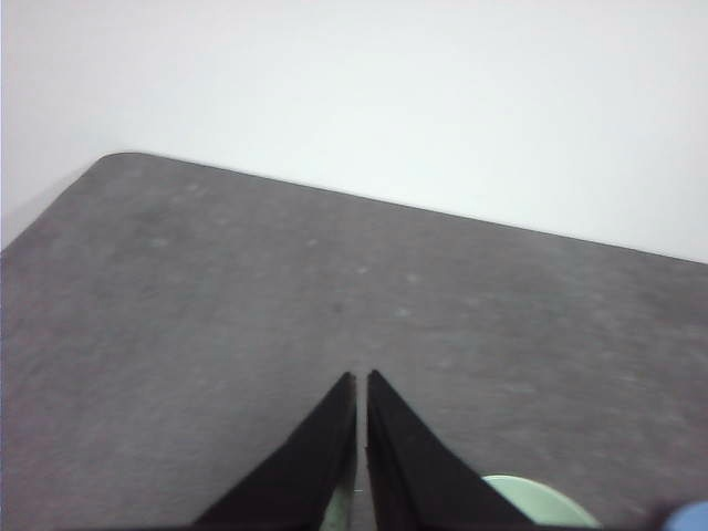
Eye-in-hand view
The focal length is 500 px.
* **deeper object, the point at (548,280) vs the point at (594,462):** the point at (548,280)
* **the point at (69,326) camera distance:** 18 in
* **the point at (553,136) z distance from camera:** 29 in
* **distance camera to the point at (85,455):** 14 in
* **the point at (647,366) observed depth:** 23 in
